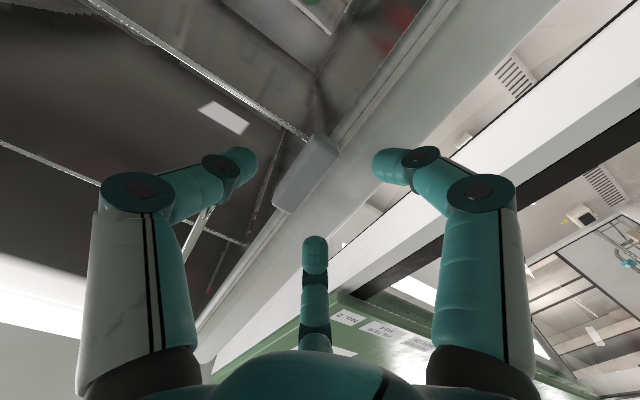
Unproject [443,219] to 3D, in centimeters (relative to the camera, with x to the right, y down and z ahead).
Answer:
(17.6, 2.8, 32.3)

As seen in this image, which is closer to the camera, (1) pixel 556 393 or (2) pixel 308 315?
(2) pixel 308 315

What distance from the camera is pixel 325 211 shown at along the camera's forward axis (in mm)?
205

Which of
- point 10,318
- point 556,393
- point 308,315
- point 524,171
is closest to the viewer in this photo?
point 308,315

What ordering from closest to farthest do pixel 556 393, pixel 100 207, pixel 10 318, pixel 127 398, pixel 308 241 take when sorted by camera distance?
pixel 127 398, pixel 100 207, pixel 308 241, pixel 10 318, pixel 556 393

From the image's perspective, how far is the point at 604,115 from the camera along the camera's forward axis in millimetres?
227

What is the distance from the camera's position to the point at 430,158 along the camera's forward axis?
0.321ft

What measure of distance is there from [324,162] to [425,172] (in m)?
0.065

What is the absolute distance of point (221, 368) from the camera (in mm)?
808

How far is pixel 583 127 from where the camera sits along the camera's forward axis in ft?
0.772

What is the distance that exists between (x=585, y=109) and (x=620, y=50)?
68mm

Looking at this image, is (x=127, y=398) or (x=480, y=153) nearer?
(x=127, y=398)

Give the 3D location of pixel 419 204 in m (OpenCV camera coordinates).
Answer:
(0.160, 0.007, 0.363)

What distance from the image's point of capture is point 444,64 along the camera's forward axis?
14.1 centimetres

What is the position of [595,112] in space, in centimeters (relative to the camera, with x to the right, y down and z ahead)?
(27.5, -8.7, 22.6)

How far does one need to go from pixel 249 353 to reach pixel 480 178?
0.779m

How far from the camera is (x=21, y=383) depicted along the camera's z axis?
0.771 m

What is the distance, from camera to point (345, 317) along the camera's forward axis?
460 mm

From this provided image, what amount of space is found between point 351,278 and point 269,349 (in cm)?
35.1

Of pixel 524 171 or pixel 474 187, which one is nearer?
pixel 474 187

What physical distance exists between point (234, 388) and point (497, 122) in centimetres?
40.3

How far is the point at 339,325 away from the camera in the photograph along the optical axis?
485mm

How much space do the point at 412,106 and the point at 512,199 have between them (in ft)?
0.362
